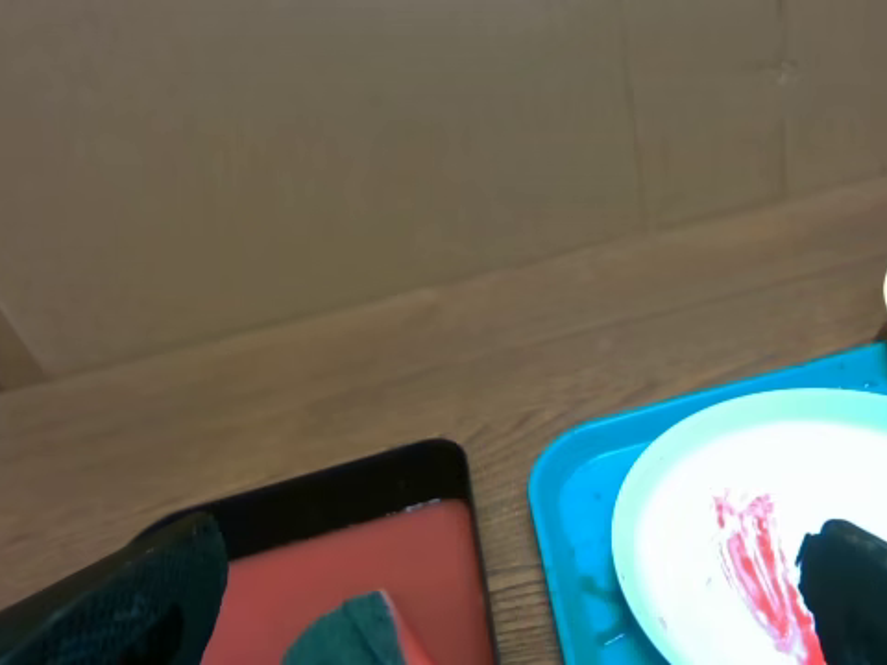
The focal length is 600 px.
Of left or right, which half of the picture lacks the part of the light-blue plate at 784,460? -> left
If a grasp were aimed at the exact centre of this view, on which side of the tray at 583,464 would the gripper close, left or right? -> left
